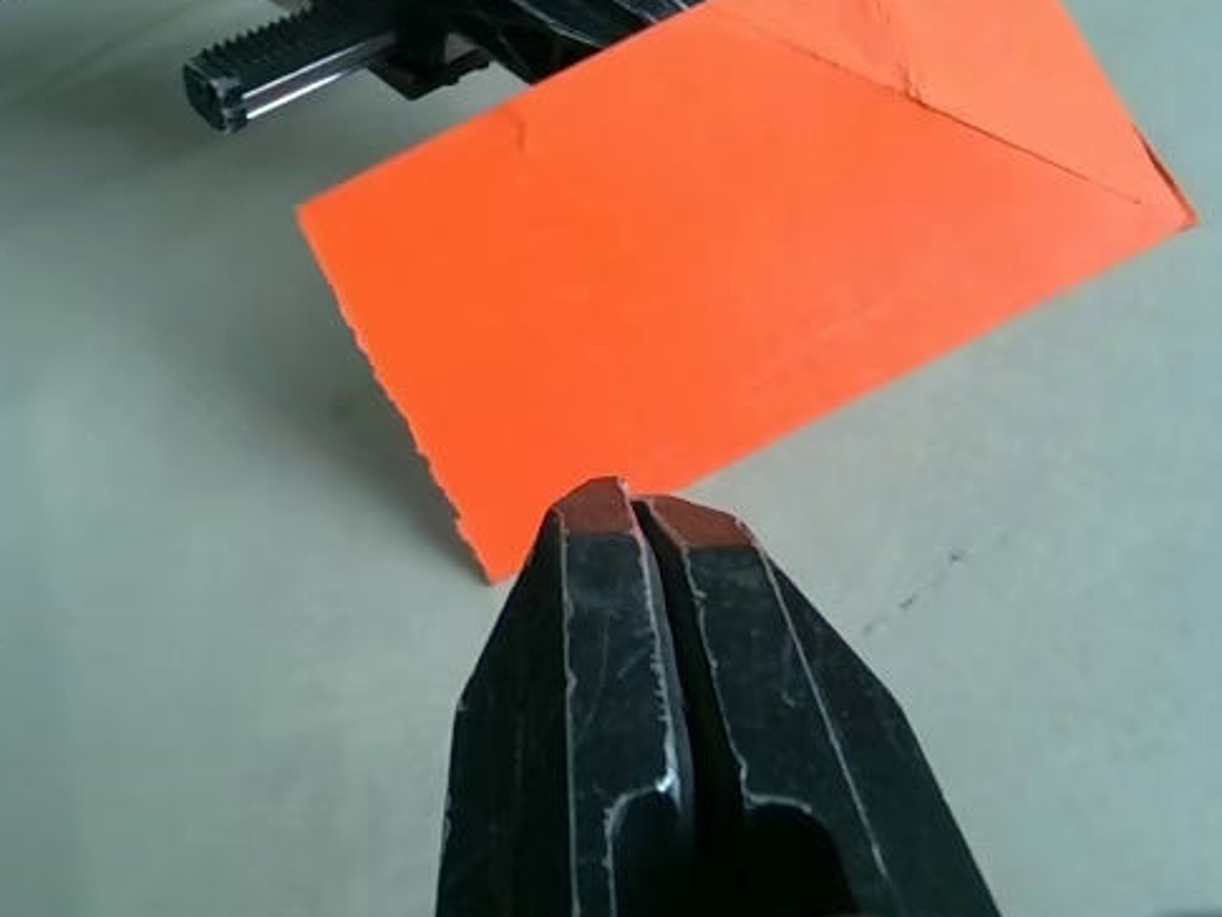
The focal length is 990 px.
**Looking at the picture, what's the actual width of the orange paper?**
70 mm

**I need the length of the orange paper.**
136 mm

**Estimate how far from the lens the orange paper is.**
164 mm

